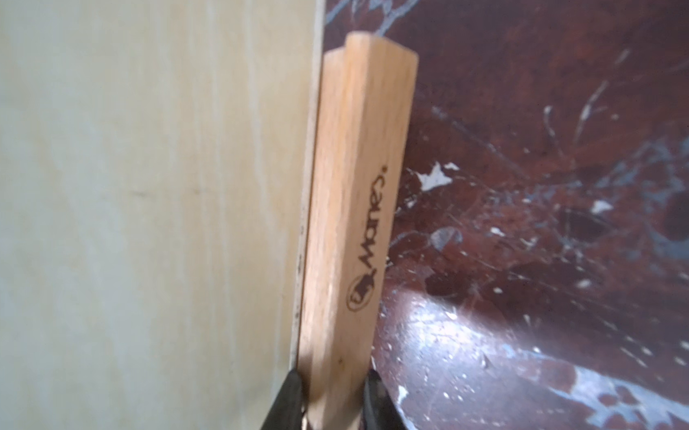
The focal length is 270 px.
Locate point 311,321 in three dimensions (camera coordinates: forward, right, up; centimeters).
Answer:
(8.0, -1.0, -3.0)

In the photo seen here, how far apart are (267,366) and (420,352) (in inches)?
2.96

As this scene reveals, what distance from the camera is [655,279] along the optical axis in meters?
0.09

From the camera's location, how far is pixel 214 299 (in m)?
0.07

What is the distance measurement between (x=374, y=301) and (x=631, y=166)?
8.8 centimetres

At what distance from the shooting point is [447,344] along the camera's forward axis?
0.400 feet

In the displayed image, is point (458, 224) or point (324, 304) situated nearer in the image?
point (324, 304)

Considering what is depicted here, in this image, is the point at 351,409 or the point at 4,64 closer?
the point at 4,64

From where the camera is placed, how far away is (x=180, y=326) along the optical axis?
0.06 m

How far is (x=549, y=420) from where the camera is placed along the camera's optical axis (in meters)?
0.11

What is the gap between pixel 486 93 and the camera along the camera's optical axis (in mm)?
101

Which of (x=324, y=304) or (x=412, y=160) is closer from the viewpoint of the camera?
(x=324, y=304)

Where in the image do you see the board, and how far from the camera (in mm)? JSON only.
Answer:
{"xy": [118, 190], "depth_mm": 50}

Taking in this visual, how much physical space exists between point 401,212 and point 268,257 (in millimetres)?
66

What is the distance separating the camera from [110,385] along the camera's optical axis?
0.186 ft

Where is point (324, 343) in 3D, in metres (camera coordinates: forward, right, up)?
(0.075, -0.006, -0.034)

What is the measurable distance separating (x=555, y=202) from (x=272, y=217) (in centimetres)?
9.5

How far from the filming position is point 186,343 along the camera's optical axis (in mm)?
66
